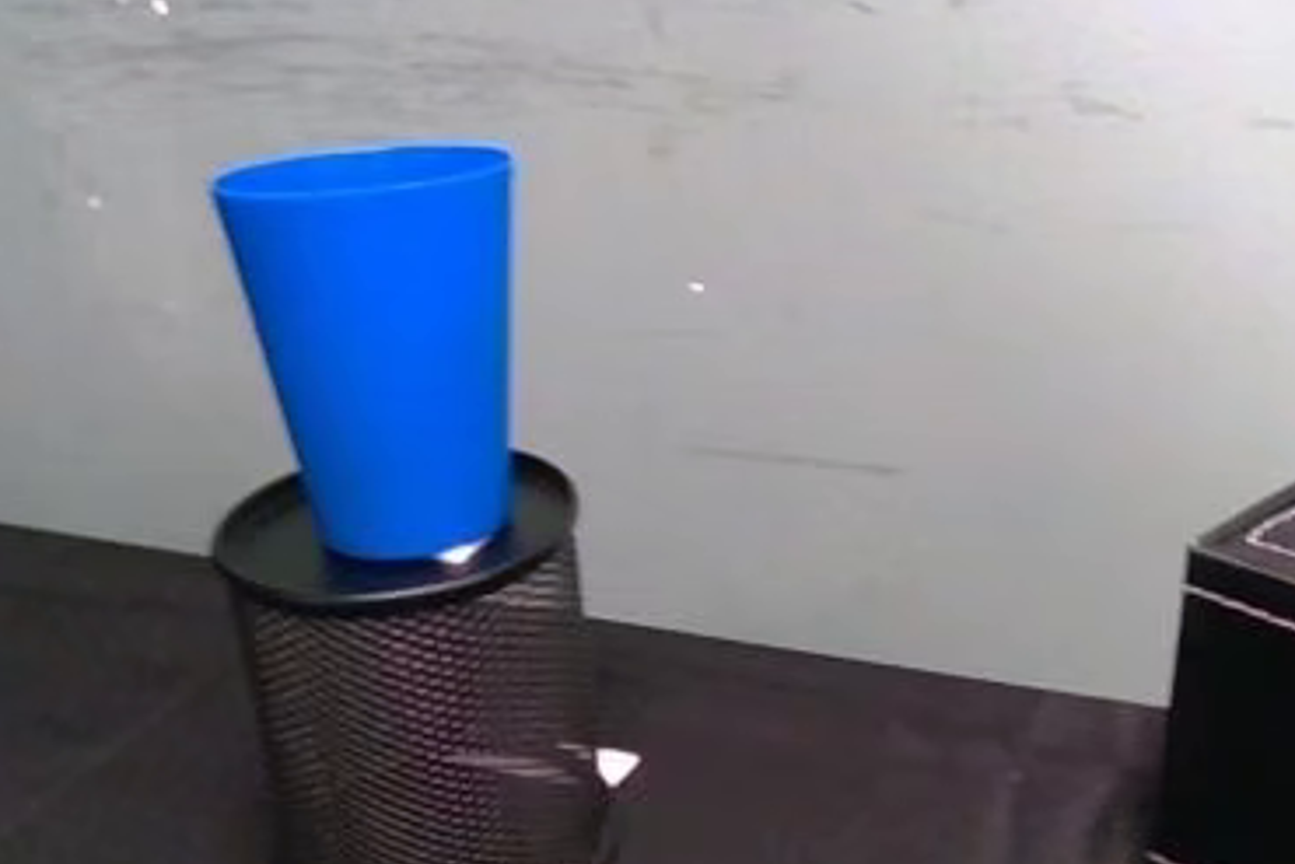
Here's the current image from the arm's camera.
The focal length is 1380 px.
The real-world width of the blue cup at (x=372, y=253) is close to 5 centimetres.
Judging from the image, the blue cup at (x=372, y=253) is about 9 centimetres long.
